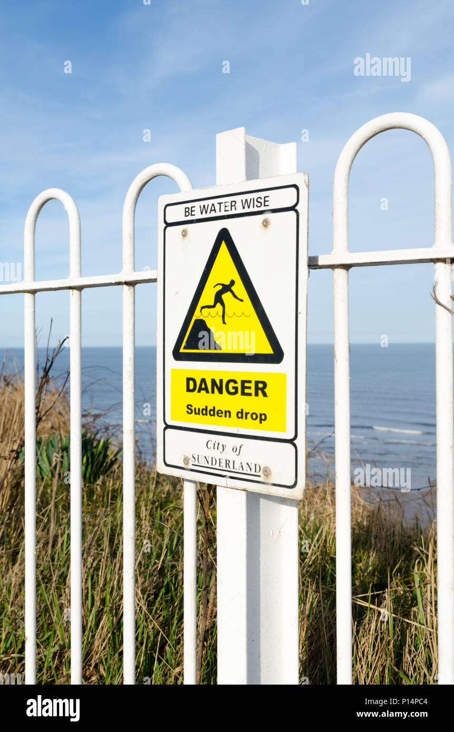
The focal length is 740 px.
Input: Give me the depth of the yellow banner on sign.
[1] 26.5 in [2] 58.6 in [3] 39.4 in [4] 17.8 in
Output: 3
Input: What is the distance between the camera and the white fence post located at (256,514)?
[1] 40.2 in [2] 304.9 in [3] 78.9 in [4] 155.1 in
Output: 1
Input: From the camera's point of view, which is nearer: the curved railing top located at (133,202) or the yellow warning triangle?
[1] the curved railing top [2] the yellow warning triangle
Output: 2
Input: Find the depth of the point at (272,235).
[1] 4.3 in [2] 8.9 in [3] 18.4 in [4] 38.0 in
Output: 4
